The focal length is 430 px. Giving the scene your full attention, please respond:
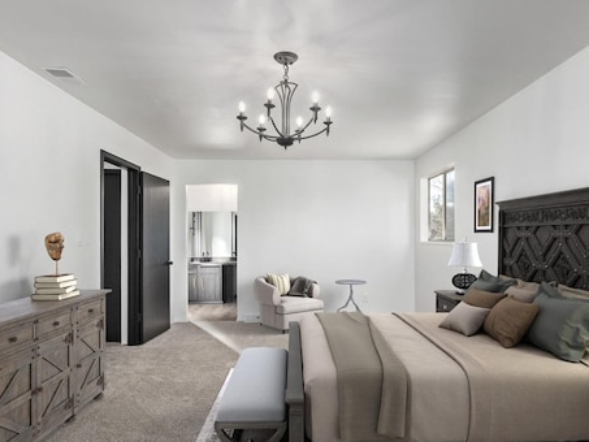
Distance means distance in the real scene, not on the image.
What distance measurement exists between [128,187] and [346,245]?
3442 mm

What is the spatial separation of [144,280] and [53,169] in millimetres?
2297

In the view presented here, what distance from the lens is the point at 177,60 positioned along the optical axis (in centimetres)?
315

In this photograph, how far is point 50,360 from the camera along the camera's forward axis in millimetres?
2902

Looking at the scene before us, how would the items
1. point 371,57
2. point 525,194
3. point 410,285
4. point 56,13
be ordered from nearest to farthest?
point 56,13 < point 371,57 < point 525,194 < point 410,285

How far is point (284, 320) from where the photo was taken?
6.08 metres

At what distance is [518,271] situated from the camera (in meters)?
3.82

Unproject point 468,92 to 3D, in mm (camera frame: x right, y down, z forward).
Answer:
(1549, -1133, 3846)

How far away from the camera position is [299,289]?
21.7 feet

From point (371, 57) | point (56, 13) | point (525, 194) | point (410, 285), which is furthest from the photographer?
point (410, 285)

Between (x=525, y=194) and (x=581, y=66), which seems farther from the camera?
(x=525, y=194)

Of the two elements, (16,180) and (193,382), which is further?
(193,382)

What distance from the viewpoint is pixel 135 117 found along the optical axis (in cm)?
467

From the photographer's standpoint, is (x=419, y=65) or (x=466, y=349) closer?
(x=466, y=349)

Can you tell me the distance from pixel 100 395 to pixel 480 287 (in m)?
3.39

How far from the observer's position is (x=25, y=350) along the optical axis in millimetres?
2639

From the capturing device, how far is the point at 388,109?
435 cm

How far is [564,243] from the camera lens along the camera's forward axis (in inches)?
125

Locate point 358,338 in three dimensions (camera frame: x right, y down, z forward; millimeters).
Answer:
(439, 809, 2945)

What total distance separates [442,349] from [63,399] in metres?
2.63

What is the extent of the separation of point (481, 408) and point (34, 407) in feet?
8.70

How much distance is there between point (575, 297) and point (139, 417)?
324cm

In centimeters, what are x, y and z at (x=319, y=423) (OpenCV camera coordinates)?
(13, 105, 222)
